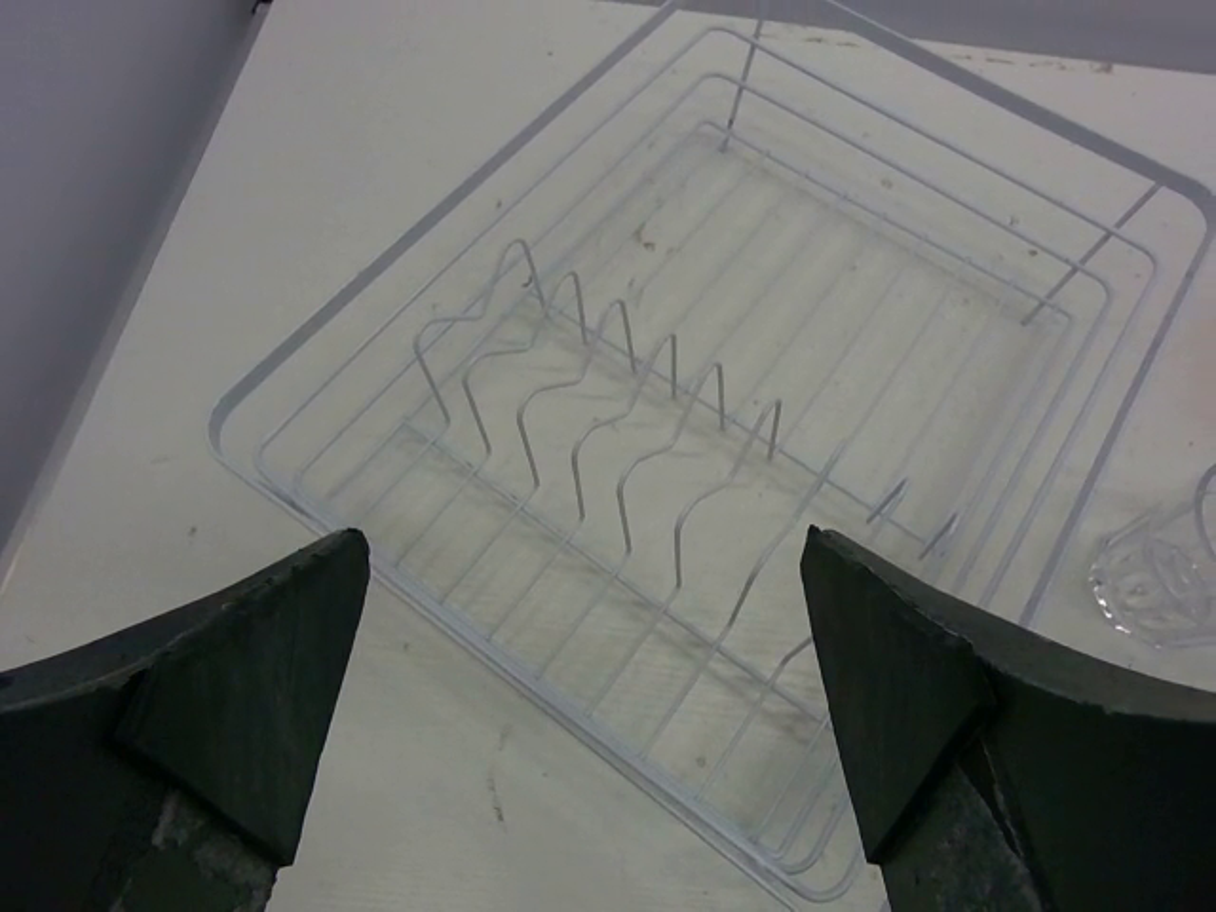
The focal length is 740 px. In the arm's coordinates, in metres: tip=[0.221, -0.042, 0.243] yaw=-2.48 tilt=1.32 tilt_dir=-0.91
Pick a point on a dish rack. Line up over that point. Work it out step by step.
Dish rack: at (760, 322)
Going straight down, the gripper lands at: (576, 735)
Gap right in the image ≈ 0.108 m
Gap up in the image ≈ 0.243 m
Image right, in the arm's axes = (cos(yaw), sin(yaw)) = (cos(-2.48), sin(-2.48)) = (-0.789, -0.614)
Image up, in the arm's axes = (-sin(yaw), cos(yaw)) = (0.614, -0.789)
Move = gap right * image right + gap up * image up = 0.108 * (-0.789, -0.614) + 0.243 * (0.614, -0.789) = (0.064, -0.258) m
Target = tip + move = (0.221, -0.042) + (0.064, -0.258) = (0.285, -0.300) m
Distance to move = sqrt(0.064^2 + (-0.258)^2) = 0.266 m
Already lined up (within 0.02 m)? 0.266 >= 0.02, so no
